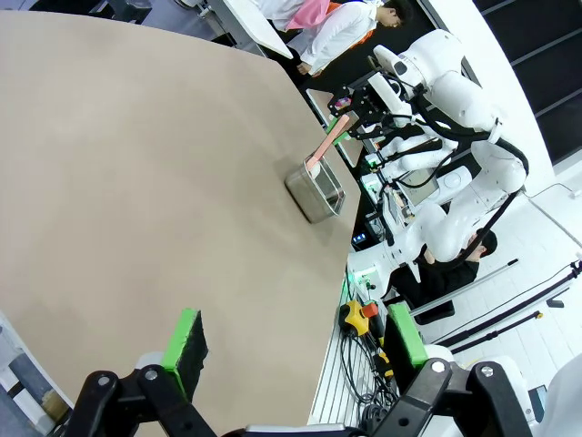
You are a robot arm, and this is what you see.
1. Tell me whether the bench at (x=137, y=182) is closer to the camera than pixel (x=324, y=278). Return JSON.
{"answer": true}
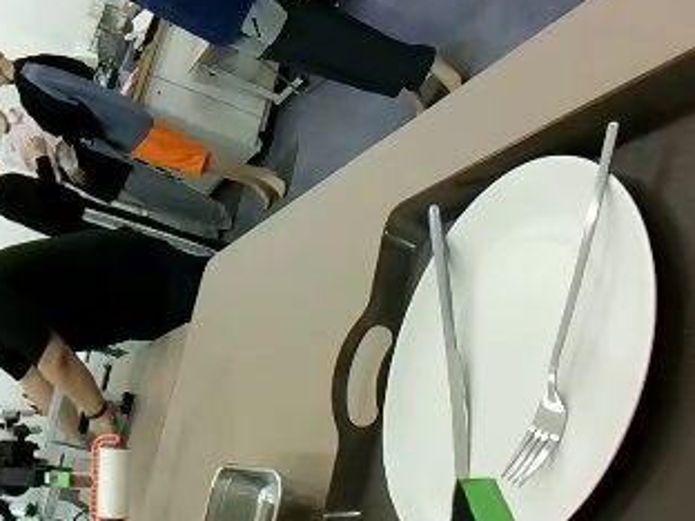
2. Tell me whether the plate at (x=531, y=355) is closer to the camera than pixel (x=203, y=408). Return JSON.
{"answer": true}
